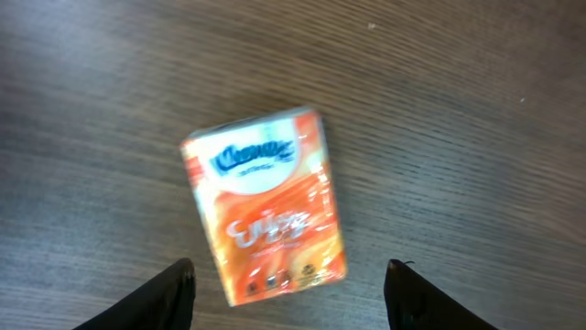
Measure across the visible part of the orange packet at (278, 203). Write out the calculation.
True span: about 5.3 cm
Endpoints: (202, 222), (332, 190)
Apparent span = sqrt((332 - 202)^2 + (222 - 190)^2) = 134 px
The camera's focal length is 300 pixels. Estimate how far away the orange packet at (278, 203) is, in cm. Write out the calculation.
Distance from the camera = focal length * true span / apparent span = 300 * 5.3 / 134 = 11.9 cm
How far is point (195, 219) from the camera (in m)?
0.140
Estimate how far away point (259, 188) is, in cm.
11.4
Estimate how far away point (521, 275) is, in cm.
17.6
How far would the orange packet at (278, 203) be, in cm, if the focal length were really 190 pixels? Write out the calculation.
Distance from the camera = focal length * true span / apparent span = 190 * 5.3 / 134 = 7.5 cm
